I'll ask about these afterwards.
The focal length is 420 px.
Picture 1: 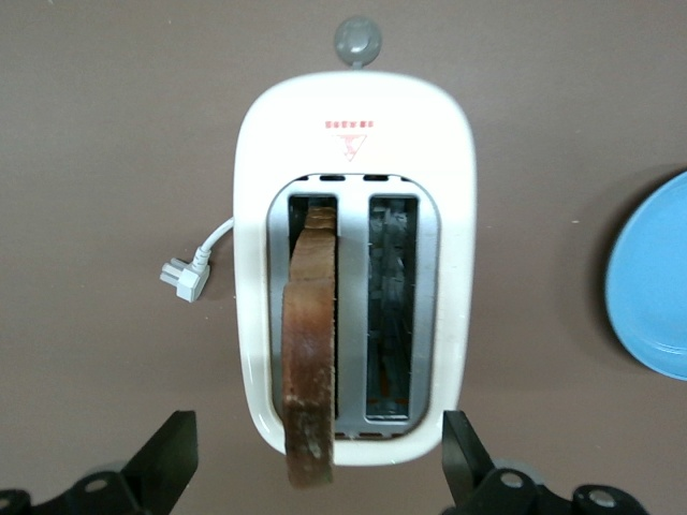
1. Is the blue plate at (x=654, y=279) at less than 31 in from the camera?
Yes
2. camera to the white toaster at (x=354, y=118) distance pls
7.9 in
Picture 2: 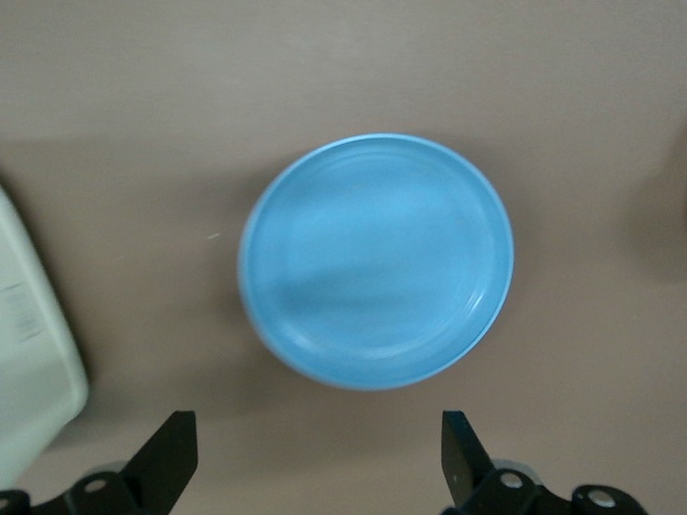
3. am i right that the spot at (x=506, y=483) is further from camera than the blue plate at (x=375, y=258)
No
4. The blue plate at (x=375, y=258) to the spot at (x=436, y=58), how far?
5.9 in
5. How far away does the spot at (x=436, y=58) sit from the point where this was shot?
11.2 in
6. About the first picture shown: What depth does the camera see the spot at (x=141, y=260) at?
15.3 in
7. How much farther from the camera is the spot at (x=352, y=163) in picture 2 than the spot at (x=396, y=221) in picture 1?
2.7 in
